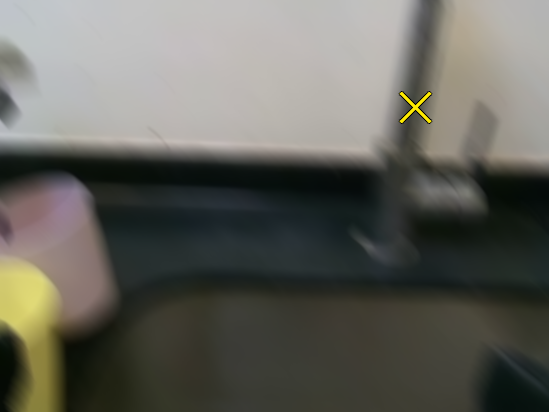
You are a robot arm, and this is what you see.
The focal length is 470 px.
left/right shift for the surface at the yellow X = Right 0.12 m
